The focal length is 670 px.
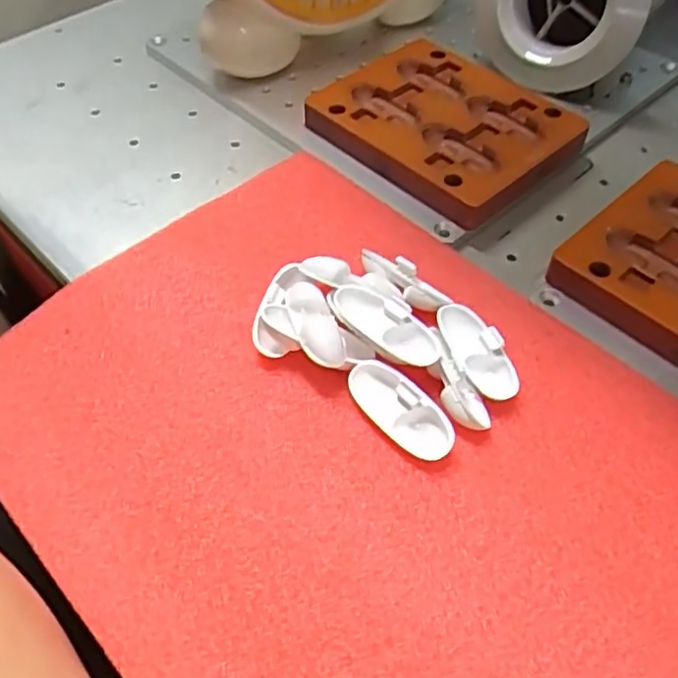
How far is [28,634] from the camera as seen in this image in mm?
253

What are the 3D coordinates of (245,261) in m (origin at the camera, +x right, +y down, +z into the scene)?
(-0.053, -0.044, 0.377)

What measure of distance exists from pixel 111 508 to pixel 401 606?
134 mm

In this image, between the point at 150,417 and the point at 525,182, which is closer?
the point at 150,417

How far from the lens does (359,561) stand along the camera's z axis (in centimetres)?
27.6

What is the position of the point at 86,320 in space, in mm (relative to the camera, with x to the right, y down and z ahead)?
(-134, -10, 355)

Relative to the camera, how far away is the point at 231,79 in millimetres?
494

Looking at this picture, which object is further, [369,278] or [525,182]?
[525,182]

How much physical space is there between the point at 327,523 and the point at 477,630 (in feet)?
0.239

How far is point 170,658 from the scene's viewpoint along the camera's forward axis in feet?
0.866

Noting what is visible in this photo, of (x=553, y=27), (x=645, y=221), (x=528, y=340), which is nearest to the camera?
(x=528, y=340)

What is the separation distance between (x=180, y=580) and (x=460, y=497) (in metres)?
0.125

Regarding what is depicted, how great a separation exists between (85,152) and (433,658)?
0.389m

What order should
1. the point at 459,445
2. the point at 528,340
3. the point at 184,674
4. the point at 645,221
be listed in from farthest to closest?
the point at 645,221 > the point at 528,340 > the point at 459,445 > the point at 184,674

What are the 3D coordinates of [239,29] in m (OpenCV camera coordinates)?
(-0.069, -0.214, 0.462)

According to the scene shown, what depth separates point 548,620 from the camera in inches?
10.27

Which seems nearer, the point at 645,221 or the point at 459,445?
the point at 459,445

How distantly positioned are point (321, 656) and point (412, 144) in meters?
0.298

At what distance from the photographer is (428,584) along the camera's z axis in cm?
27.1

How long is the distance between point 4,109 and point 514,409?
0.428 m

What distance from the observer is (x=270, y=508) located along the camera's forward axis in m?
0.290

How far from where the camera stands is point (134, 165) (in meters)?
0.457

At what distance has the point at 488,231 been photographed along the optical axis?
0.405 m
